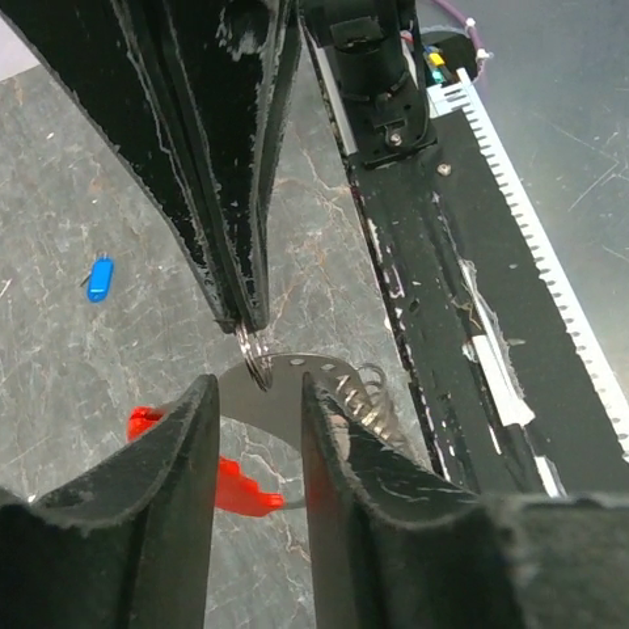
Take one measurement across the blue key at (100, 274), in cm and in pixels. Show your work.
True size ≈ 4.7 cm
Opposite edges: (95, 301), (104, 256)
Size in the image = √((104 - 95)² + (301 - 256)²) = 46 px
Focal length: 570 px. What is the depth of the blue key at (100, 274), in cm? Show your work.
Depth = focal length · true size / size in the image = 570 · 4.7 / 46 = 58.2 cm
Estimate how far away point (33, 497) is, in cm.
48.2
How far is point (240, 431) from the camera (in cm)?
45.0
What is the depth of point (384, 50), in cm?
49.2
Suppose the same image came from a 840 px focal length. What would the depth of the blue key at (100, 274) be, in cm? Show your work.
Depth = focal length · true size / size in the image = 840 · 4.7 / 46 = 85.8 cm
